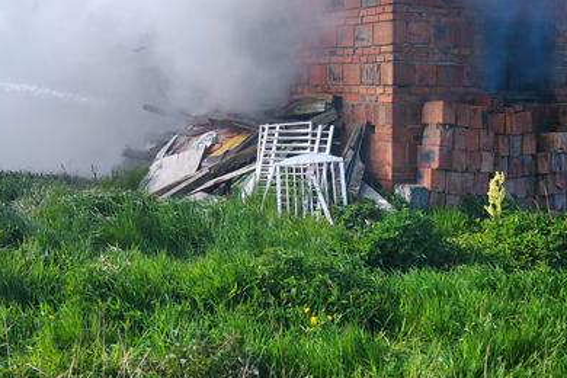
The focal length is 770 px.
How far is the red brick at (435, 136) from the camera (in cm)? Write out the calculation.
Edges: (421, 135), (452, 135)
Actual size ~ 33.8 cm
Apparent size = 452 - 421 = 31 px
Distance = focal length * actual size / apparent size = 770 * 33.8 / 31 = 839.5 cm
